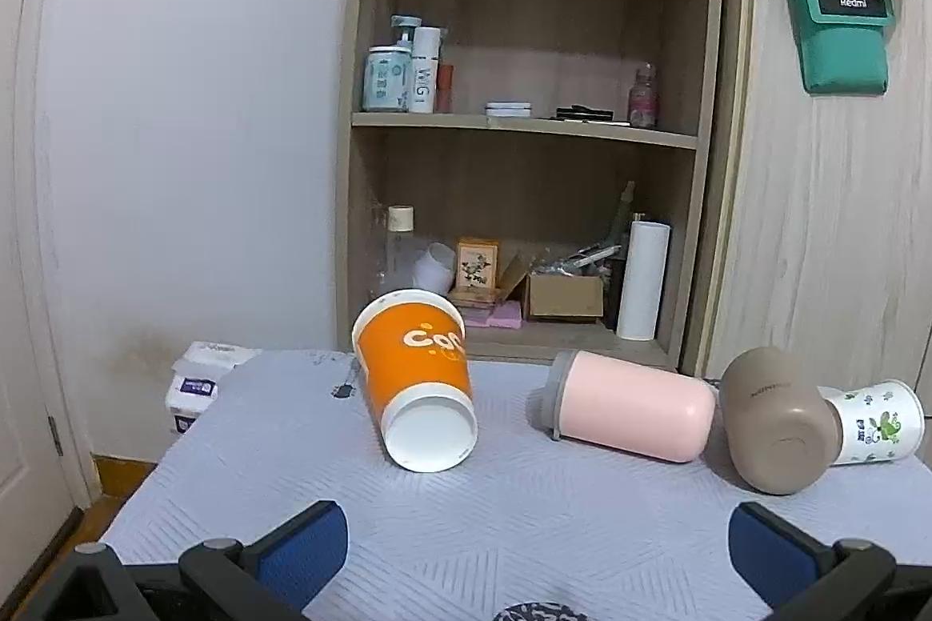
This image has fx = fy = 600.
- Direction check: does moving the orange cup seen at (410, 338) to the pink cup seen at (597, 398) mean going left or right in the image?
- right
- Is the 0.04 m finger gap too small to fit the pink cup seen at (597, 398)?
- yes
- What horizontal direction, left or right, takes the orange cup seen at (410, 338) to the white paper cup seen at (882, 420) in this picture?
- right
